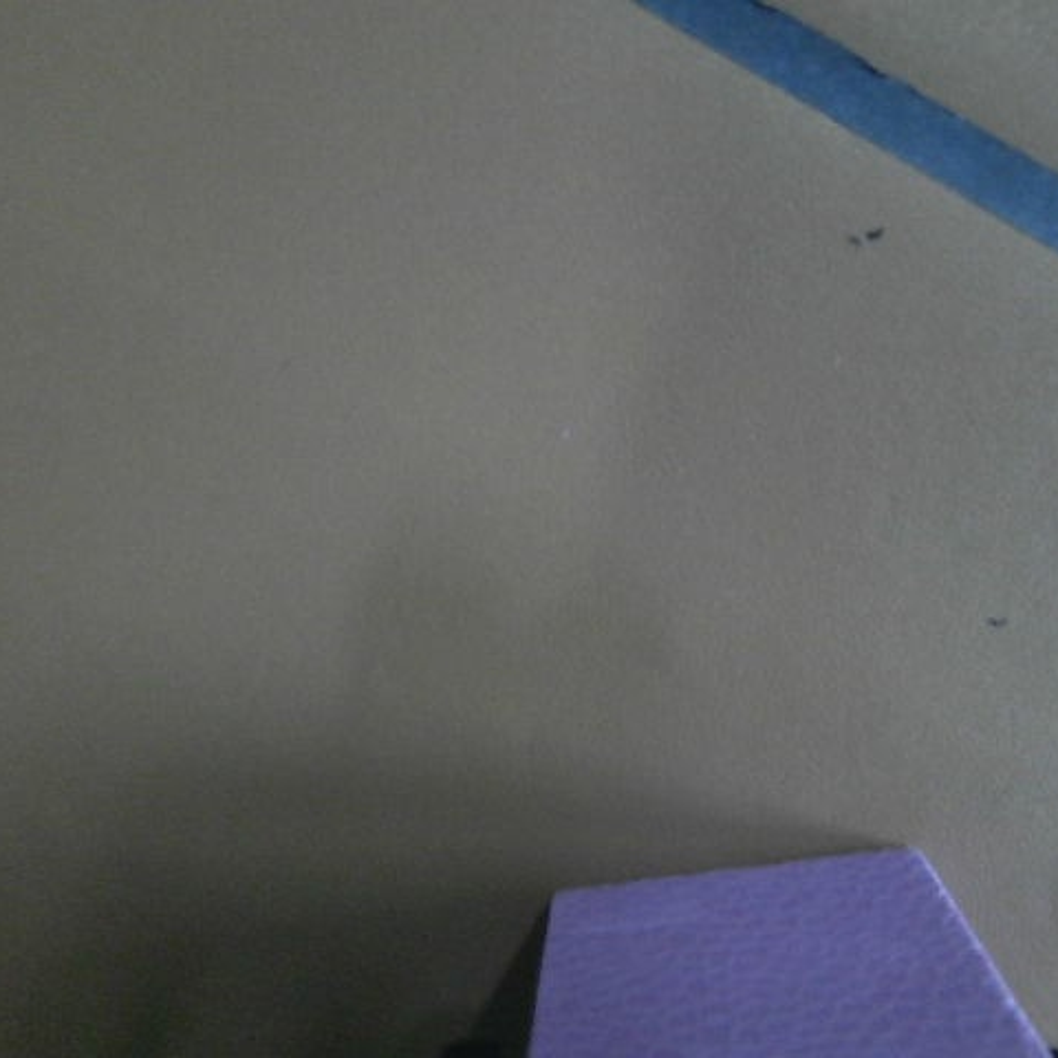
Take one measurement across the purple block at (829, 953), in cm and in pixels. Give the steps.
Actual size ≈ 5.9 cm
Endpoints: (545, 953), (984, 953)
Apparent size = 984 - 545 = 439 px
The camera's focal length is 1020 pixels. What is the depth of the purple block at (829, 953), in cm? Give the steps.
Distance from the camera = focal length * actual size / apparent size = 1020 * 5.9 / 439 = 13.7 cm
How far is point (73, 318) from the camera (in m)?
0.156
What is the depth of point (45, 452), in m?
0.158
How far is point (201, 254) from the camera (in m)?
0.156
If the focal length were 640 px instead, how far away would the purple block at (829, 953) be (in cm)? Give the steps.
Distance from the camera = focal length * actual size / apparent size = 640 * 5.9 / 439 = 8.6 cm
